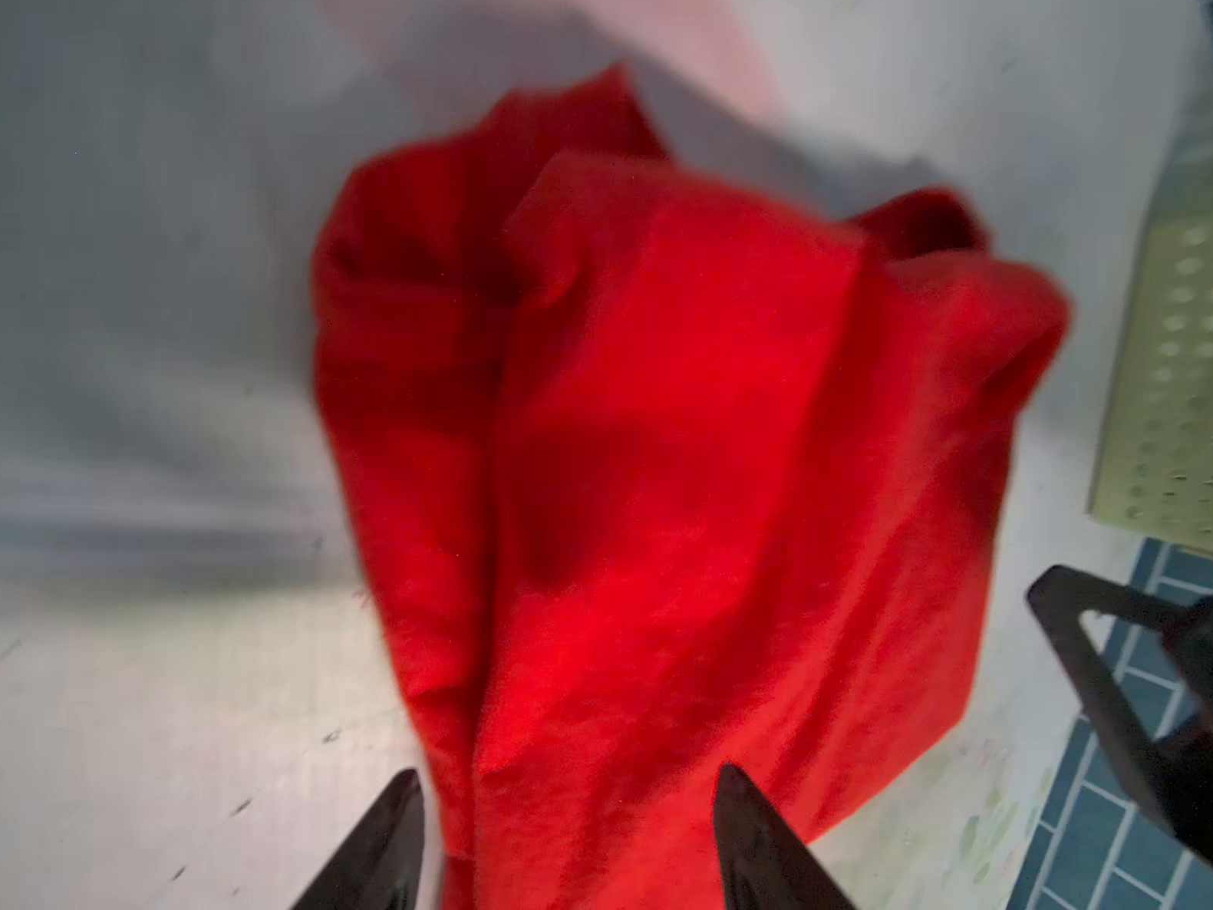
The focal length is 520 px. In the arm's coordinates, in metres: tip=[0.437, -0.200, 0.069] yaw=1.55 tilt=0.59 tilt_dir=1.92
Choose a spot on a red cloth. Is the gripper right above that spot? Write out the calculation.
Red cloth: pixel (684, 467)
Where the gripper would land: (495, 654)
Offset right in the picture ≈ 0.046 m
Offset up in the picture ≈ 0.039 m
Picture right, in the arm's axes = (cos(yaw), sin(yaw)) = (cos(1.55), sin(1.55)) = (0.021, 1.000)
Picture up, in the arm's axes = (-sin(yaw), cos(yaw)) = (-1.000, 0.021)
Move = offset right * picture right + offset up * picture up = 0.046 * (0.021, 1.000) + 0.039 * (-1.000, 0.021) = (-0.038, 0.047) m
Target = tip + move = (0.437, -0.200) + (-0.038, 0.047) = (0.399, -0.153) m
Distance to move = sqrt((-0.038)^2 + 0.047^2) = 0.060 m
Lined up (within 0.02 m)? 0.060 >= 0.02, so no
